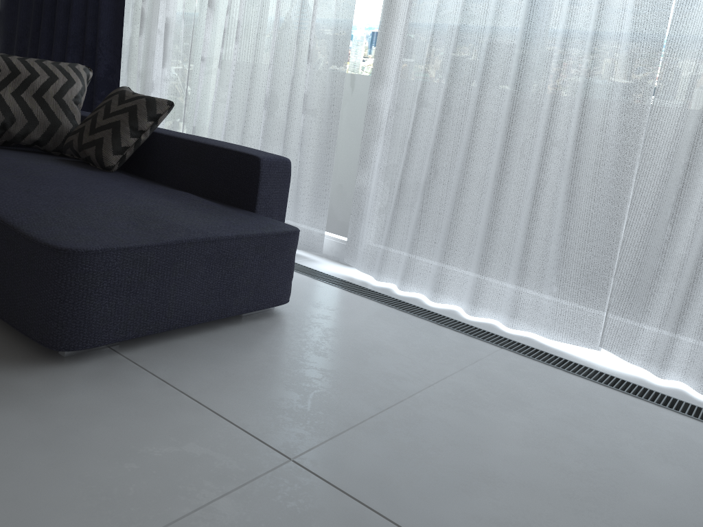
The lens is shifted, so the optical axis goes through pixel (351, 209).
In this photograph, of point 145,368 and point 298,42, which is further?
point 298,42

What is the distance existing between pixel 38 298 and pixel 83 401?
300 mm

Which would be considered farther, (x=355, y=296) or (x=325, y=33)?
(x=325, y=33)

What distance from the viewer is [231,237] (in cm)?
177

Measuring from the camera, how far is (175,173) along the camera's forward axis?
2456 mm

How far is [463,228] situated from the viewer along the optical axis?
2.36m

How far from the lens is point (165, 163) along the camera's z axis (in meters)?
2.49

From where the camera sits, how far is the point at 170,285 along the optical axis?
163cm

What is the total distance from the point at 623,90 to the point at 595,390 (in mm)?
964

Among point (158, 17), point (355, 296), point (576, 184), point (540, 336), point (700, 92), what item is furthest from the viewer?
point (158, 17)

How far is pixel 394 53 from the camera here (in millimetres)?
2555

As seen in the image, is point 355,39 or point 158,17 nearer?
point 355,39

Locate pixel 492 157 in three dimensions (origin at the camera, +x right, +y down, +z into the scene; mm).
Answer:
(539, -198, 2315)

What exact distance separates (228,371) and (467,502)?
0.68 metres

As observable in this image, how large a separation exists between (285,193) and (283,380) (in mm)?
898

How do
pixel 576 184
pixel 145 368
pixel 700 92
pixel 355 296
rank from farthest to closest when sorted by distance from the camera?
1. pixel 355 296
2. pixel 576 184
3. pixel 700 92
4. pixel 145 368

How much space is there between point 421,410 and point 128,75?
3.02 meters

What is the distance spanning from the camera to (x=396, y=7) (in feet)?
8.26

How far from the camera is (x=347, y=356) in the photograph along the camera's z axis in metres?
1.77

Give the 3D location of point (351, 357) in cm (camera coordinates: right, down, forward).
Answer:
(0, 43, 177)

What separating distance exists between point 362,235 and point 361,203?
14cm

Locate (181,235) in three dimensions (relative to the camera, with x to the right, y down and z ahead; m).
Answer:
(-0.47, 0.07, 1.67)

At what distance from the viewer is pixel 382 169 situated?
2.54 meters
